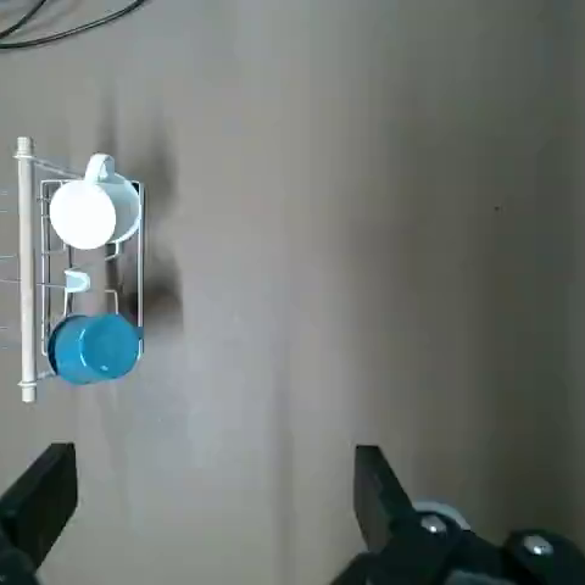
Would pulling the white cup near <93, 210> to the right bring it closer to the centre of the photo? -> yes
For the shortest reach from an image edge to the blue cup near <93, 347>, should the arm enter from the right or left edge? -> left
